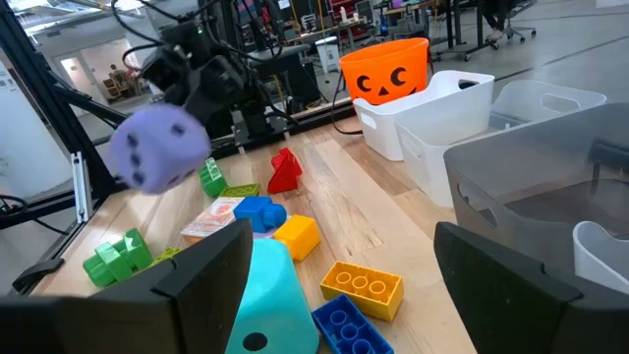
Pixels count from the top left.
- Robot gripper question: is the blue brick at column 352, row 337 within 0.12 m of the fingertips in a straight line? Answer in JSON.
- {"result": false}
- From the camera's view, does the yellow brick at column 298, row 232 sit left or right of the gripper? Answer in JSON.
- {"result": "left"}
- Compared with the yellow brick at column 298, row 232, is the blue brick at column 352, row 337 farther from the camera or closer to it? Answer in JSON.
- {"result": "closer"}
- To bring the blue brick at column 352, row 337 over to the yellow brick at column 298, row 232, does the robot need to move it down or up in the image? Answer in JSON.
- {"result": "up"}
